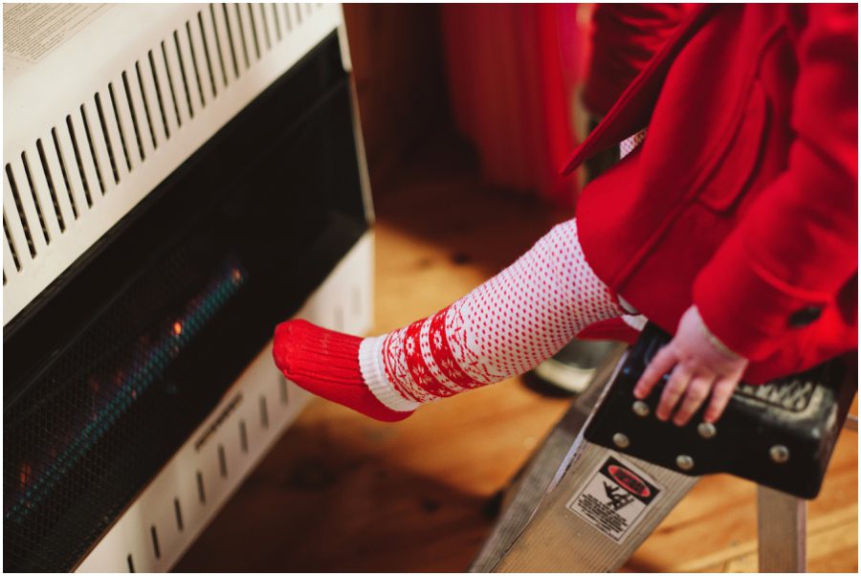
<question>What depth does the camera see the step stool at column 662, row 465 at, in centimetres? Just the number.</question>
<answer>106.0</answer>
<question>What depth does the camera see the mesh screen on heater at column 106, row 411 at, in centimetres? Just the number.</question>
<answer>128.4</answer>
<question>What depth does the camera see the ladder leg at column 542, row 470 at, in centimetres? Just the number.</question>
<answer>130.2</answer>
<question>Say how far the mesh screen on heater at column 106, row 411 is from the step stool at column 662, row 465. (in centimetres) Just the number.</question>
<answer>48.3</answer>
